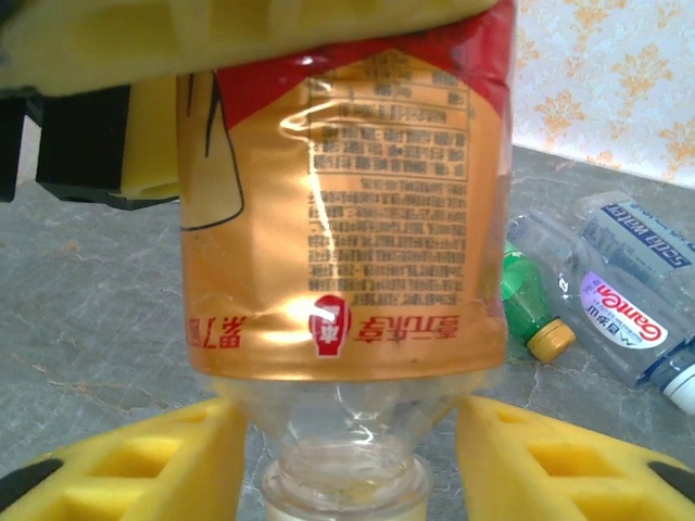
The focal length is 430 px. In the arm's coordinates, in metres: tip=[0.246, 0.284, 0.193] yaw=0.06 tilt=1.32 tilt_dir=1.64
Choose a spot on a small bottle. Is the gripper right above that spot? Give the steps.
Small bottle: at (631, 238)
Where the gripper would land: (353, 416)
Gap right in the image ~ 0.207 m
Gap up in the image ~ 0.206 m
Image right, in the arm's axes = (cos(yaw), sin(yaw)) = (cos(0.06), sin(0.06)) = (0.998, 0.060)
Image up, in the arm's axes = (-sin(yaw), cos(yaw)) = (-0.060, 0.998)
Move = gap right * image right + gap up * image up = 0.207 * (0.998, 0.060) + 0.206 * (-0.060, 0.998) = (0.194, 0.218) m
Target = tip + move = (0.246, 0.284) + (0.194, 0.218) = (0.440, 0.502) m
Distance to move = sqrt(0.194**2 + 0.218**2) = 0.292 m
Lined up (within 0.02 m)? 0.292 >= 0.02, so no
